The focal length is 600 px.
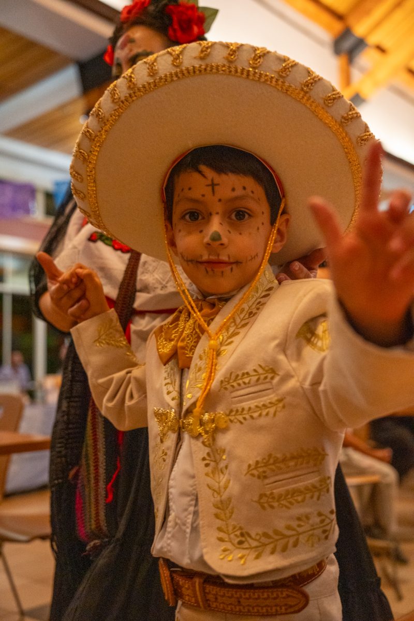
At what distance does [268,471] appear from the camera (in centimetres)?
83

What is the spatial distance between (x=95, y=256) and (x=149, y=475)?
0.50m

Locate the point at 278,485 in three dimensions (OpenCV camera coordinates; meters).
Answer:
(0.10, 0.24, 0.83)

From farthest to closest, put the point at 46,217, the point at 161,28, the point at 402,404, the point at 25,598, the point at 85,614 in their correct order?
1. the point at 46,217
2. the point at 25,598
3. the point at 161,28
4. the point at 85,614
5. the point at 402,404

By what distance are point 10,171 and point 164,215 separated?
27.3 ft

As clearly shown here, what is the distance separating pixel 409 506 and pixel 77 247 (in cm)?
428

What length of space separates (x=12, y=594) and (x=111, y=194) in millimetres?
2366

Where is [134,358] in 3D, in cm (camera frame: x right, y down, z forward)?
(-14, 9, 115)

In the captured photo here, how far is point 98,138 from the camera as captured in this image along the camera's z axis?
101 cm

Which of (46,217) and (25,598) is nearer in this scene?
(25,598)

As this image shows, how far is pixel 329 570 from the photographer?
909mm

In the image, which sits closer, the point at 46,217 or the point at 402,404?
the point at 402,404

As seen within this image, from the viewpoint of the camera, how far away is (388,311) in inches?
24.8

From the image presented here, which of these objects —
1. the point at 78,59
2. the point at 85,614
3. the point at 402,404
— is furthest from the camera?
the point at 78,59

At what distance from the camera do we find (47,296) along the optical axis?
137 centimetres

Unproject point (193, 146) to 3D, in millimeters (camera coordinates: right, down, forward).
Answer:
(-23, -279, 1025)

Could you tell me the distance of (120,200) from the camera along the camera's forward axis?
113 centimetres

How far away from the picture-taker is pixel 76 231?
4.85ft

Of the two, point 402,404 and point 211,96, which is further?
point 211,96

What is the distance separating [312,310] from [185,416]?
0.82ft

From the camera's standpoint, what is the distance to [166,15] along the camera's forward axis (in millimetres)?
1418

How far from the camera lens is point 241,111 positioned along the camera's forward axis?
3.11 feet

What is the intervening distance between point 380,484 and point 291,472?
9.36ft
